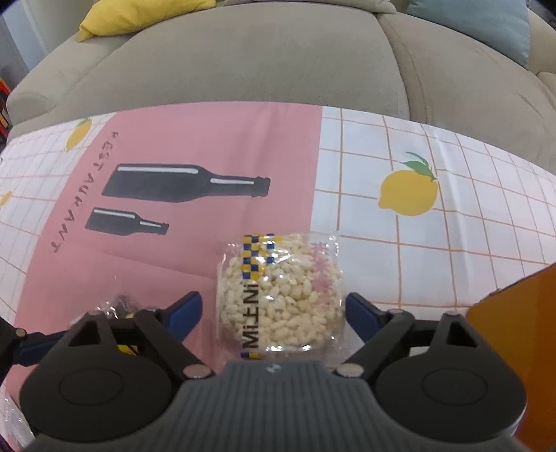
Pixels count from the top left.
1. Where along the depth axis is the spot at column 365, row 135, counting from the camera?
~24.1 cm.
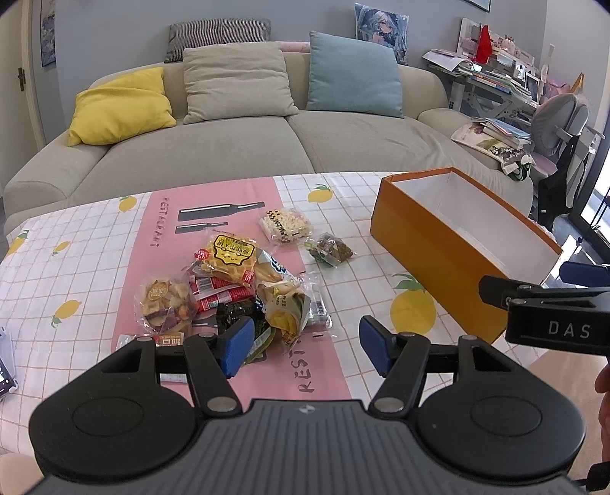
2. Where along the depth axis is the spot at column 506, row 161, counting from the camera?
~91.3 cm.
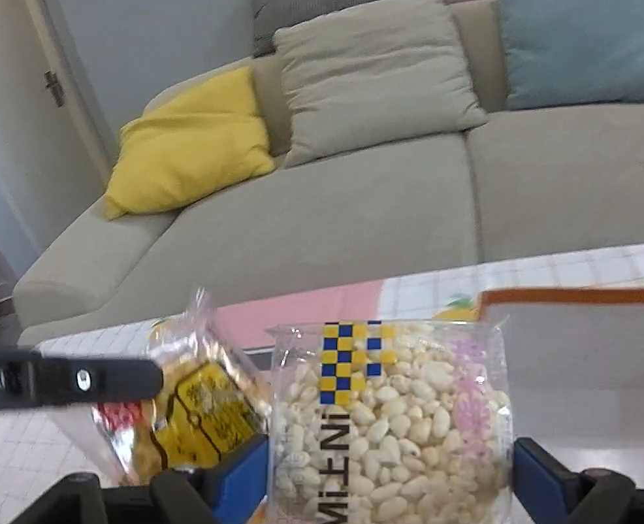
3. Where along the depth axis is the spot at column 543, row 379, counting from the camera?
~39.9 cm.
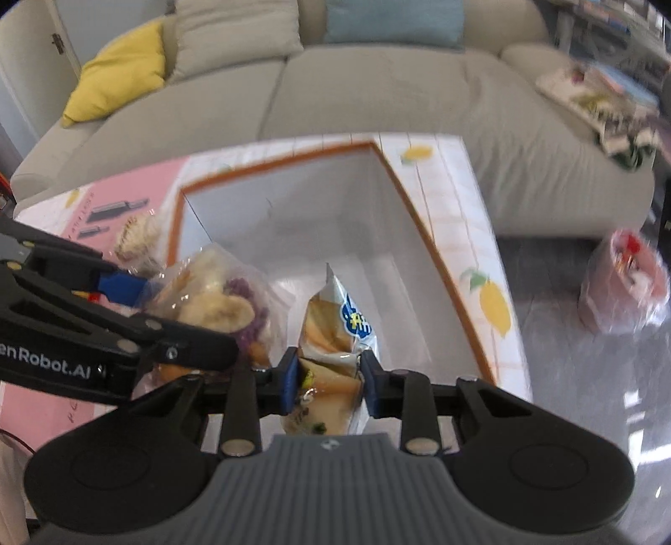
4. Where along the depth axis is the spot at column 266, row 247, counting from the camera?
~38.5 cm.
